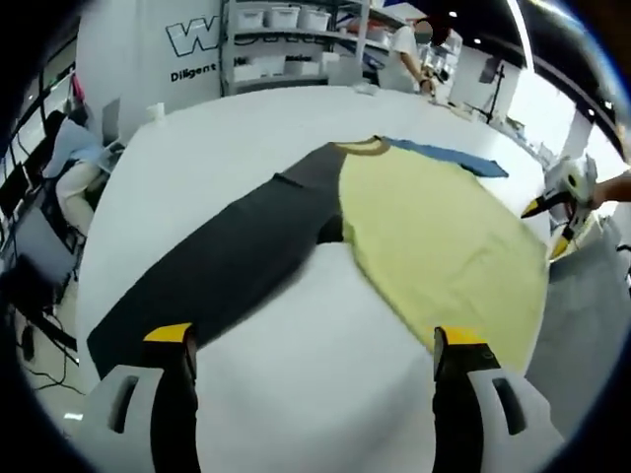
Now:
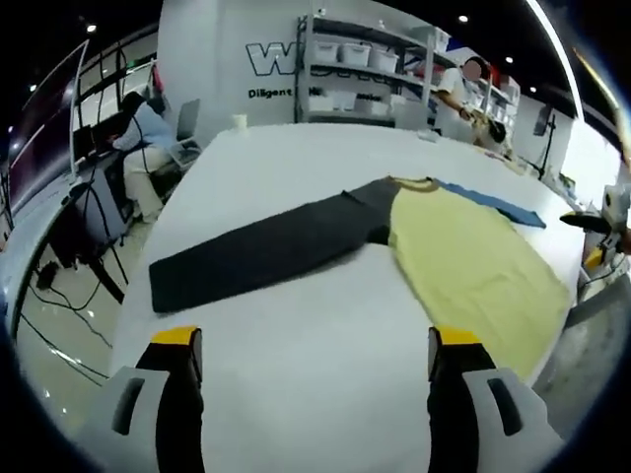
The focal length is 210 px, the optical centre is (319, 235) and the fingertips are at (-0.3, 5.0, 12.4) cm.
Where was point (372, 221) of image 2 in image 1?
[317, 209]
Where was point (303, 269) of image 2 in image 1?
[253, 300]
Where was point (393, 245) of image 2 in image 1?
[350, 242]
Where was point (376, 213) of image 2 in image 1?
[320, 196]
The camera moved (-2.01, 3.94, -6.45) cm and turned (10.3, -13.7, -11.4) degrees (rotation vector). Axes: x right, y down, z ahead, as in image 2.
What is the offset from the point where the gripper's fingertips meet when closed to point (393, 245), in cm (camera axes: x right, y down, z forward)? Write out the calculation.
In image 1: (350, 242)
Lens distortion: small
Corrected for the turn = (350, 242) rotated by (-10.3, 13.7, 11.4) degrees = (399, 294)
Disparity in y = 294 - 245 = 49 px
Pixels from centre = 294 - 235 = 59 px
Depth = (focal length · move down - pixels from centre · move ahead) / disparity = (210 · 3.94 - 59 · (-6.45)) / 49 = (827.4 - (-380.55)) / 49 = 1207.95 / 49 = 24.7 cm
Right of the camera ≈ 9.2 cm
Down from the camera ≈ 1.2 cm
Offset = (right, down, depth) - fingertips = (9.2, 1.2, 24.7) - (-0.3, 5.0, 12.4) = (9.5, -3.8, 12.3) cm
Between the fingers? no
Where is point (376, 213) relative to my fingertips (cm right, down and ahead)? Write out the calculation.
In image 1: (320, 196)
Lens distortion: small
Corrected for the turn = (320, 196) rotated by (-10.3, 13.7, 11.4) degrees = (375, 240)
Disparity in y = 240 - 213 = 27 px
Pixels from centre = 240 - 235 = 5 px
Depth = (focal length · move down - pixels from centre · move ahead) / disparity = (210 · 3.94 - 5 · (-6.45)) / 27 = (827.4 - (-32.25)) / 27 = 859.65 / 27 = 31.8 cm
Right of the camera ≈ 8.8 cm
Down from the camera ≈ -3.5 cm
Offset = (right, down, depth) - fingertips = (8.8, -3.5, 31.8) - (-0.3, 5.0, 12.4) = (9.1, -8.5, 19.4) cm
Between the fingers? no
